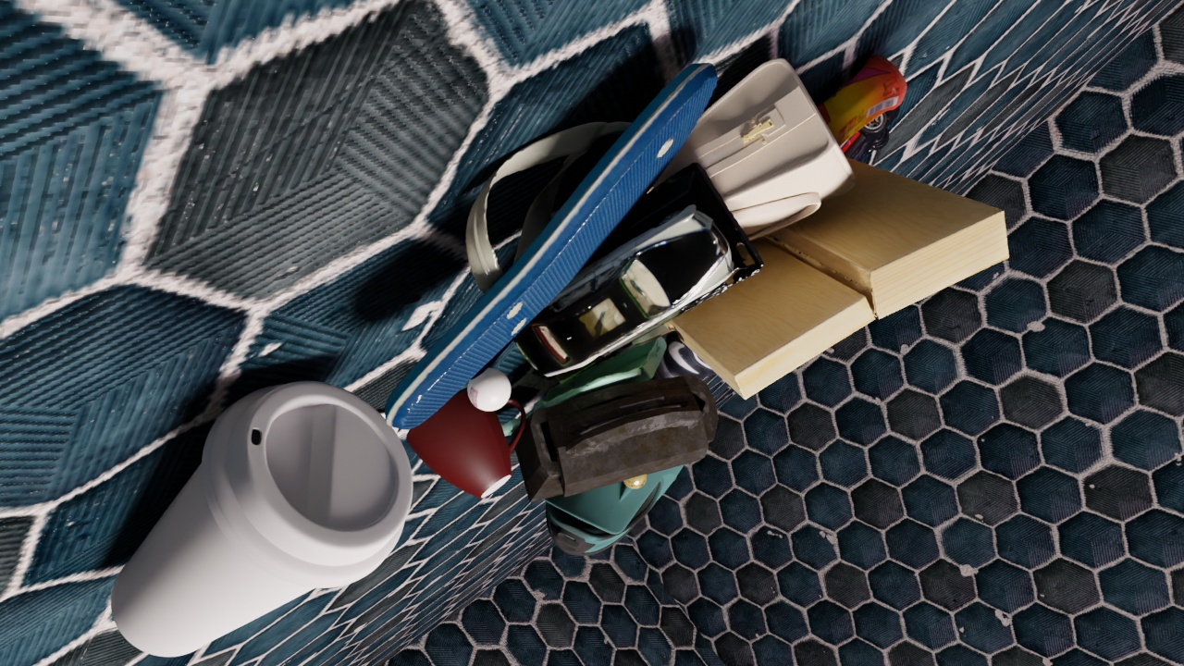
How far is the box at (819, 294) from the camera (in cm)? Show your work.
Opposite edges: (703, 364), (994, 208)
True size across the view ≈ 29.3 cm
Apparent size = √((994 − 703)² + (364 − 208)²) = 330 px
Focal length ≈ 850 px
Depth = focal length × true size / apparent size = 850 × 29.3 / 330 = 75.5 cm
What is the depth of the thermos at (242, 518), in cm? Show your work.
Opposite edges: (111, 590), (410, 461)
True size across the view ≈ 21.4 cm
Apparent size = √((410 − 111)² + (590 − 461)²) = 326 px
Depth = focal length × true size / apparent size = 850 × 21.4 / 326 = 55.8 cm
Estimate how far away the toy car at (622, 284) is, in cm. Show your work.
Opposite edges: (520, 350), (732, 215)
True size across the view ≈ 17.9 cm
Apparent size = √((732 − 520)² + (350 − 215)²) = 251 px
Depth = focal length × true size / apparent size = 850 × 17.9 / 251 = 60.6 cm
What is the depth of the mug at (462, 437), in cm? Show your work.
Opposite edges: (437, 410), (501, 485)
True size across the view ≈ 9.7 cm
Apparent size = √((501 − 437)² + (485 − 410)²) = 99 px
Depth = focal length × true size / apparent size = 850 × 9.7 / 99 = 83.3 cm
